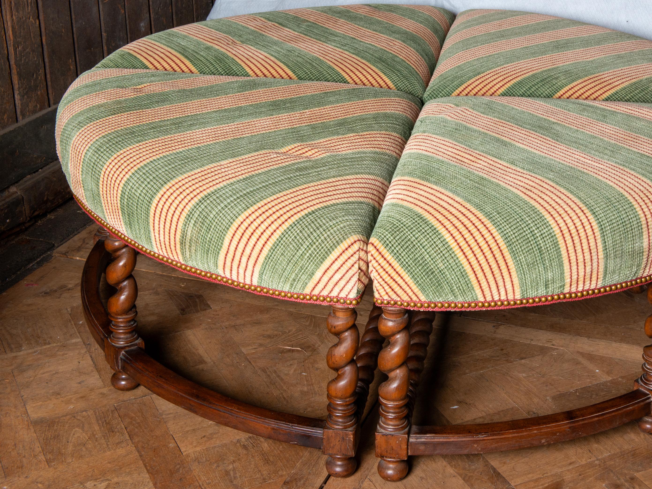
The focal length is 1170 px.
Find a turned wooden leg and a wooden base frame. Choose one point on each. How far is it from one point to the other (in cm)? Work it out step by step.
Turned wooden leg: at (341, 394), depth ≈ 185.7 cm
Wooden base frame: at (410, 366), depth ≈ 201.4 cm
Difference in the image plane ≈ 10.3 cm
Depth difference = 201.4 - 185.7 = 15.7 cm
Distance = √(difference in the image plane² + depth difference²) = √(10.3² + 15.7²) = 18.8 cm
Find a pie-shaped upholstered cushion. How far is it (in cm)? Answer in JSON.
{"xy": [563, 198], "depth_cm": 180.0}
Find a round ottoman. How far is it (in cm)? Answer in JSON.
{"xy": [416, 195], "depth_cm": 179.9}
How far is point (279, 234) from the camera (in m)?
1.729
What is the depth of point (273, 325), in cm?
232.3
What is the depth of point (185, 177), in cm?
182.3
